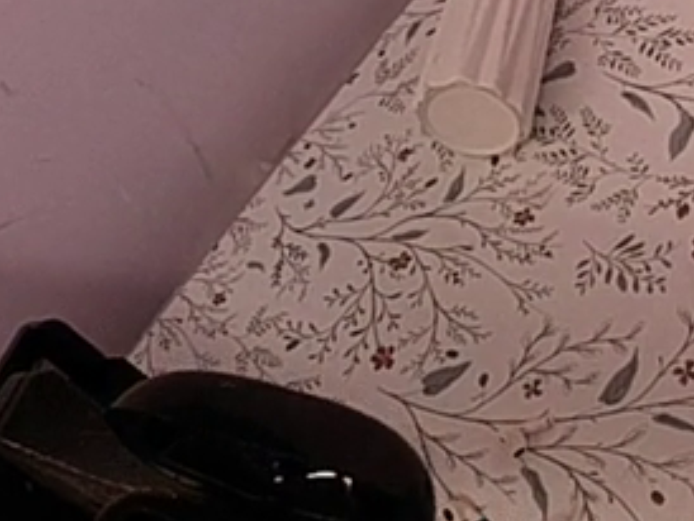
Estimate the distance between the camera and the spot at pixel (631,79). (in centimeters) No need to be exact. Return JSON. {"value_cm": 57}
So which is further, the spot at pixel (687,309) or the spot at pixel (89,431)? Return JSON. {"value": "spot at pixel (687,309)"}
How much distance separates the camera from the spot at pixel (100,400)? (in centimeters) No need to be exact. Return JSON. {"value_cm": 19}
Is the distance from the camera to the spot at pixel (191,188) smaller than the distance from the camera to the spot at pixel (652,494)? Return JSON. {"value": false}
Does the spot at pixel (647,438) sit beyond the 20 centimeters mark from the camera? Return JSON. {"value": true}
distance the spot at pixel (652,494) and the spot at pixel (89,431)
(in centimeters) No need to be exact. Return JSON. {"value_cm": 31}
